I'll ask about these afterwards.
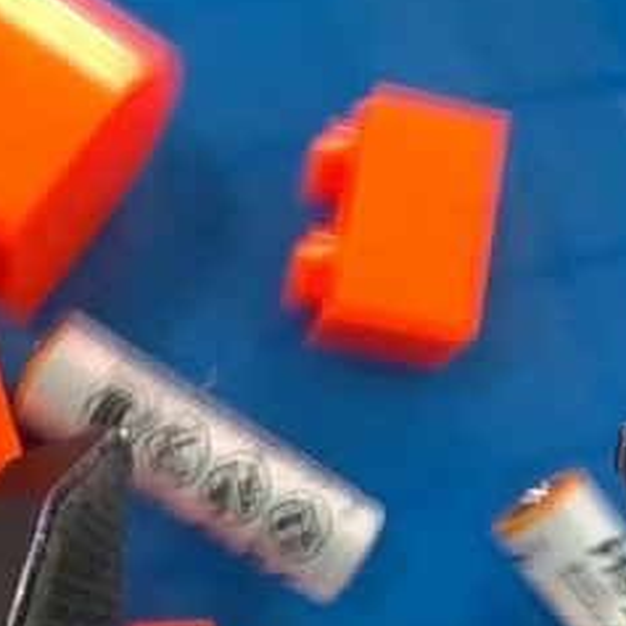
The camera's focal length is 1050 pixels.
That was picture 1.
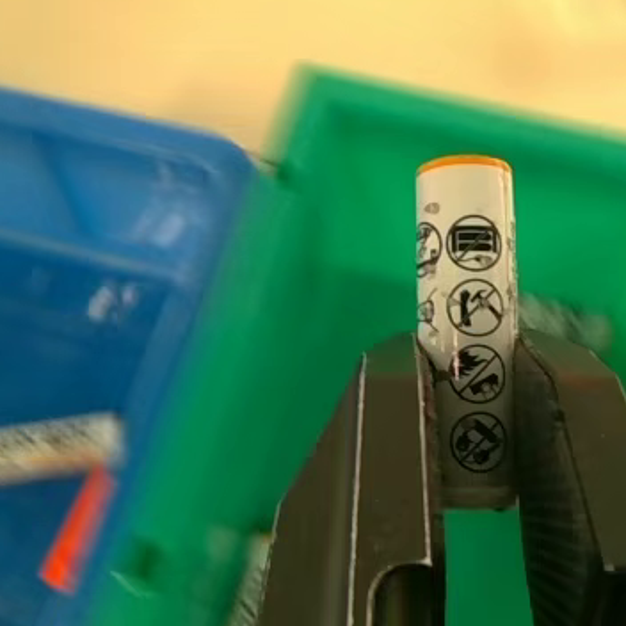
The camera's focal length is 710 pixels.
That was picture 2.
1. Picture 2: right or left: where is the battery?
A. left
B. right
B.
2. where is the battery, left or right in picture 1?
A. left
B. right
A.
